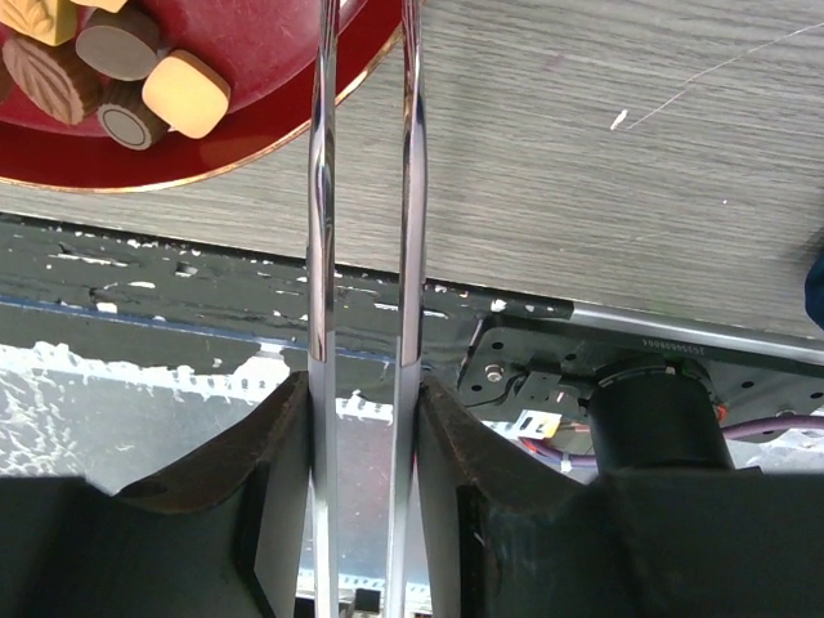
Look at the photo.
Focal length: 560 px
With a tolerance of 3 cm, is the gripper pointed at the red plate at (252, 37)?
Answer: No.
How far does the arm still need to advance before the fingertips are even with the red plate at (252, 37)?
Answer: 116 mm.
